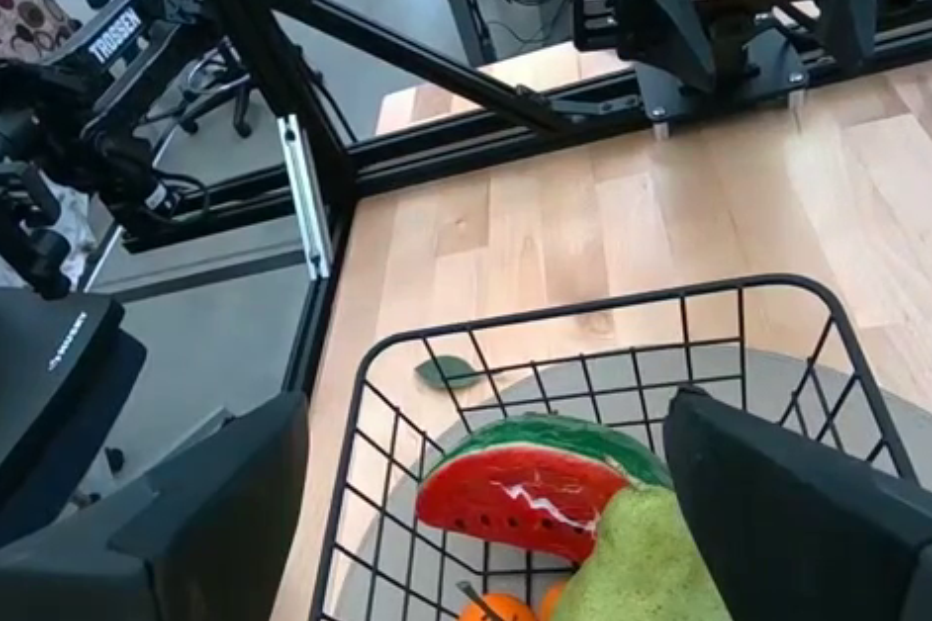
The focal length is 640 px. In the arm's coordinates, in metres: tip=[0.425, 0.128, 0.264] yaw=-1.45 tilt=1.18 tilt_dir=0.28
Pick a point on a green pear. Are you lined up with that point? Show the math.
Green pear: at (657, 580)
Going straight down, the gripper lands: below the image
Gap right in the image ≈ 0.010 m
Gap up in the image ≈ 0.031 m
Image right, in the arm's axes = (cos(yaw), sin(yaw)) = (cos(-1.45), sin(-1.45)) = (0.121, -0.993)
Image up, in the arm's axes = (-sin(yaw), cos(yaw)) = (0.993, 0.121)
Move = gap right * image right + gap up * image up = 0.010 * (0.121, -0.993) + 0.031 * (0.993, 0.121) = (0.032, -0.006) m
Goal = tip + move = (0.425, 0.128) + (0.032, -0.006) = (0.457, 0.122) m
Distance to move = sqrt(0.032^2 + (-0.006)^2) = 0.033 m
Lined up (within 0.02 m)? 0.033 >= 0.02, so no
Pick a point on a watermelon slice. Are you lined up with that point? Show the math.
Watermelon slice: at (523, 495)
Going straight down, the gripper lands: below the image
Gap right in the image ≈ -0.043 m
Gap up in the image ≈ 0.087 m
Image right, in the arm's axes = (cos(yaw), sin(yaw)) = (cos(-1.45), sin(-1.45)) = (0.121, -0.993)
Image up, in the arm's axes = (-sin(yaw), cos(yaw)) = (0.993, 0.121)
Move = gap right * image right + gap up * image up = -0.043 * (0.121, -0.993) + 0.087 * (0.993, 0.121) = (0.081, 0.053) m
Goal = tip + move = (0.425, 0.128) + (0.081, 0.053) = (0.506, 0.181) m
Distance to move = sqrt(0.081^2 + 0.053^2) = 0.097 m
Lined up (within 0.02 m)? 0.097 >= 0.02, so no
